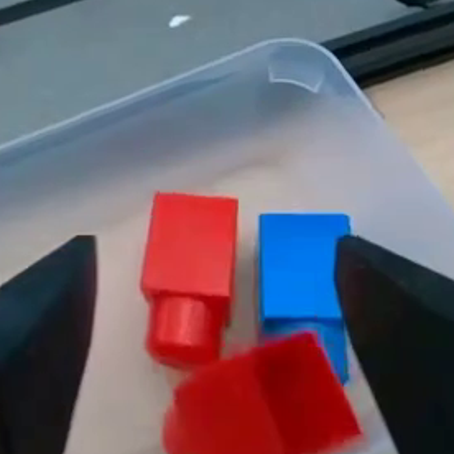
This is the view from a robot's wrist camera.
Prompt: Measuring x from the photo's centre, increasing to the left, is the blue one-stud block at pixel column 296, row 236's horizontal error negative or positive?
(a) negative (b) positive
Response: (a) negative

Prompt: If a tool sweeps the blue one-stud block at pixel column 296, row 236 rightward in the camera image, does the blue one-stud block at pixel column 296, row 236 get closer to the red block at pixel column 189, row 249?
(a) yes (b) no
Response: (b) no

